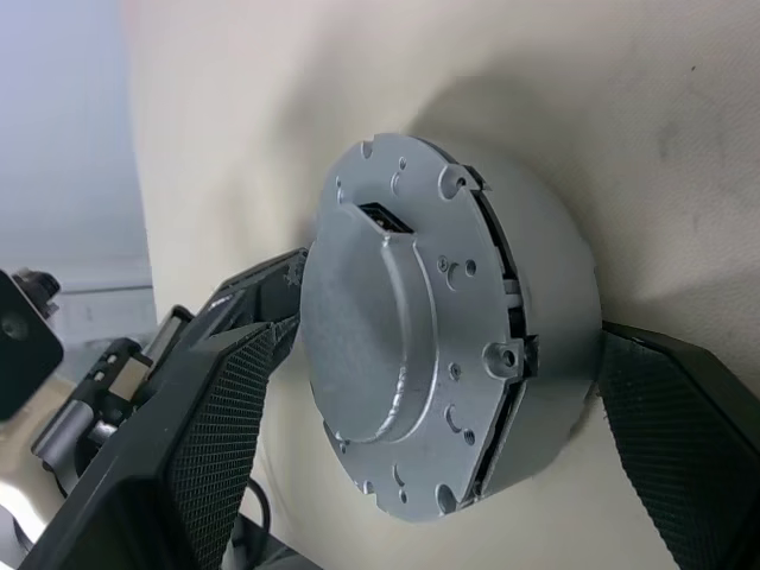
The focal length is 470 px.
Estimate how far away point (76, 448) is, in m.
0.135
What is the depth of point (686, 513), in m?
0.068
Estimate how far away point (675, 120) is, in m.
0.083
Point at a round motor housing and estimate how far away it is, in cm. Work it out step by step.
Location: (453, 314)
Edge pixels: (451, 157), (451, 511)
Size in pixels = 511 − 157 = 354 px
Physical size ≈ 6.7 cm
Depth = focal length × physical size / size in pixels = 470 × 6.7 / 354 = 8.9 cm
